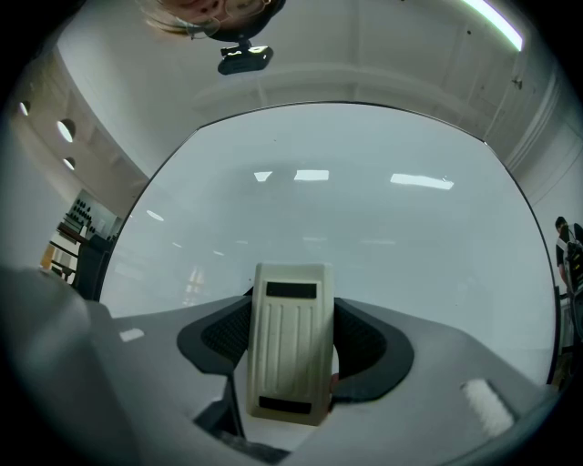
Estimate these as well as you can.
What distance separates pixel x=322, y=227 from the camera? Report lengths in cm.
14 cm.
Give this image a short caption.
Gripper at a glossy white board
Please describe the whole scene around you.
A large, shiny white board fills most of the view and reflects several lights. My dark gripper fingers are at the bottom with a pale ribbed object between them. Around the edges are a room with ceiling lights, part of a person's face at the top, and another person in dark clothing at the far right.
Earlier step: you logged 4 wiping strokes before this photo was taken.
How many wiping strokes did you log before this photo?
I logged 4 wiping strokes.
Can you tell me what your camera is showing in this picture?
My camera shows a pale, ribbed object with two dark patches between my gripper's black fingers, in front of a large glossy white surface.
